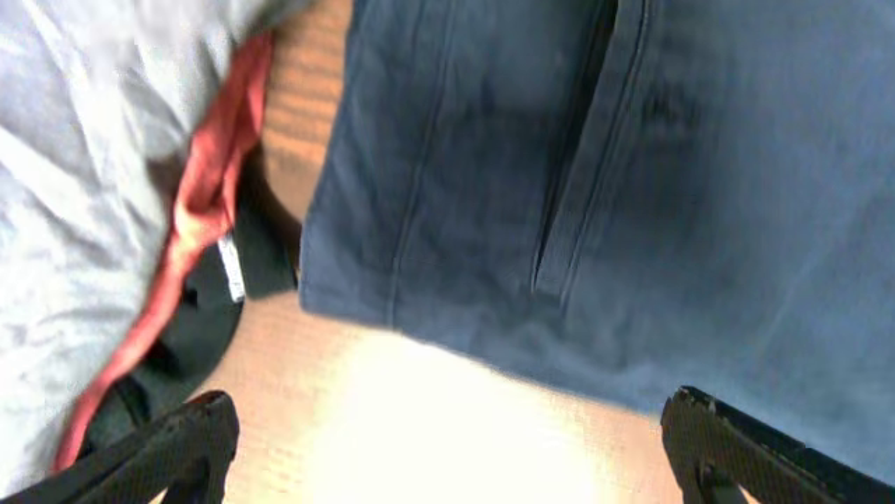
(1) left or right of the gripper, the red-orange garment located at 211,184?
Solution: Left.
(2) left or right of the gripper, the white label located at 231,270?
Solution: Left.
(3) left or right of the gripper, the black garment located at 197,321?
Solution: Left.
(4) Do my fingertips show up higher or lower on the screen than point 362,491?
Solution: Higher.
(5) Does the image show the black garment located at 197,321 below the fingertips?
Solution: No.
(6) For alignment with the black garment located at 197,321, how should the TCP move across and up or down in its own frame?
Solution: Left: 118 mm and down: 50 mm.
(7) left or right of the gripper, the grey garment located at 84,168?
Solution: Left.
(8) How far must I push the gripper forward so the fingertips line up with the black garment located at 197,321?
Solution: 105 mm.
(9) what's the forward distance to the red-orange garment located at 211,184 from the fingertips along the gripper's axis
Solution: 111 mm.
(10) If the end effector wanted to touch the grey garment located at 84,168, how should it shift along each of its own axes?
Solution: Left: 149 mm, up: 22 mm and forward: 109 mm.
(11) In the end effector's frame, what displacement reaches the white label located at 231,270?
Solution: Left: 96 mm, down: 23 mm and forward: 105 mm.
